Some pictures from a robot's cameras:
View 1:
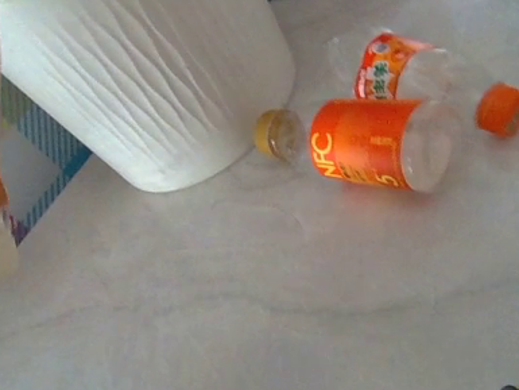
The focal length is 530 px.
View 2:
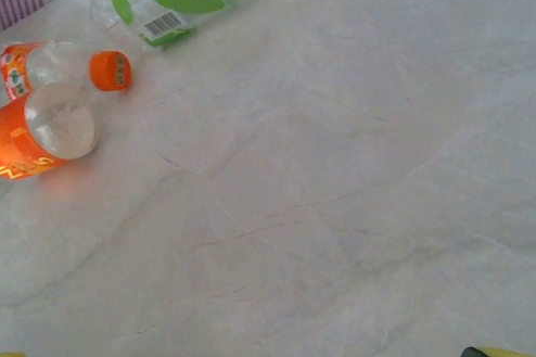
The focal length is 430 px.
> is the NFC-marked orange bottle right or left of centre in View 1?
right
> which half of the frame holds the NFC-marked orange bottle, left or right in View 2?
left
